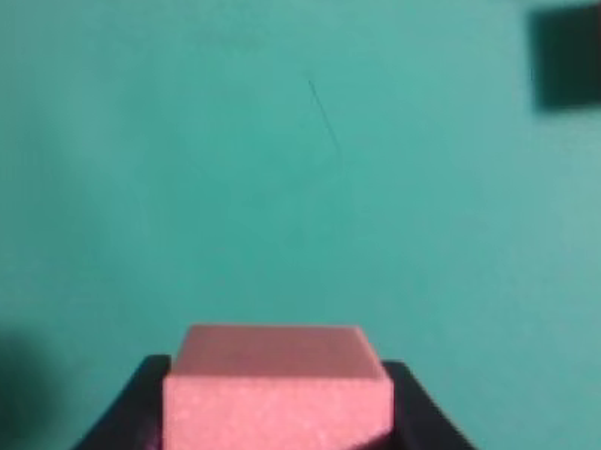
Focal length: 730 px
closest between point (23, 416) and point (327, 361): point (327, 361)
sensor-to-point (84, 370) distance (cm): 22.4
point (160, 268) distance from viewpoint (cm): 22.3
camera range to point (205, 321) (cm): 22.4
